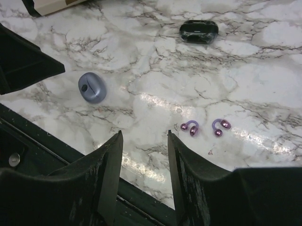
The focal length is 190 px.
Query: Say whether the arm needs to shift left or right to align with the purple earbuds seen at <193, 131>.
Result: The purple earbuds seen at <193, 131>? right.
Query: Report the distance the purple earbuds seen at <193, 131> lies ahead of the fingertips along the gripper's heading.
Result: That'd be 87 mm.
